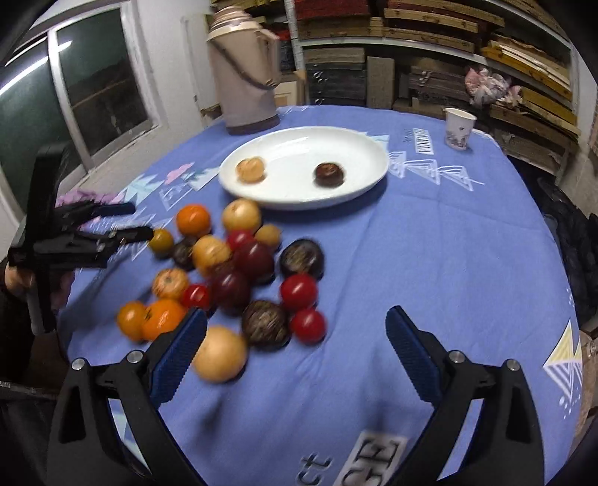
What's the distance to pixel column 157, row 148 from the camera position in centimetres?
approximately 120.7 cm
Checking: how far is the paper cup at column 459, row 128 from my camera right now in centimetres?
approximately 34.4 cm
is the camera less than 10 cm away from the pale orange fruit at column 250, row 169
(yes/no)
no
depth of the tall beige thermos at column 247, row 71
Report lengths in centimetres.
approximately 42.2 cm
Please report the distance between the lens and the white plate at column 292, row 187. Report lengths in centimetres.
approximately 31.4 cm
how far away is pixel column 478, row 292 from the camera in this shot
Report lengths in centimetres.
approximately 16.8 cm
